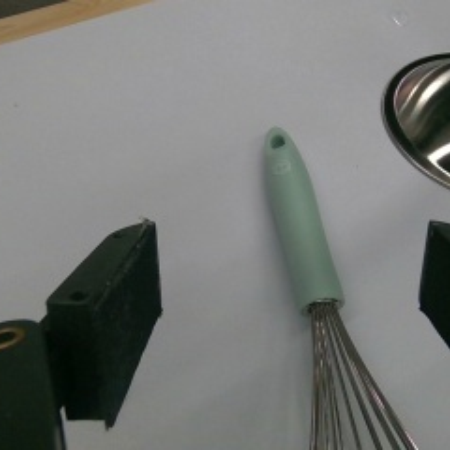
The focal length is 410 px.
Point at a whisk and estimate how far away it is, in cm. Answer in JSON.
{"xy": [355, 422], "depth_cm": 17.6}
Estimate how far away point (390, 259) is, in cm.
22.3
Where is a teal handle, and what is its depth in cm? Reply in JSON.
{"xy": [289, 186], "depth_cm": 22.2}
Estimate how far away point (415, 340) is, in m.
0.20
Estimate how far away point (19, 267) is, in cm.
21.8
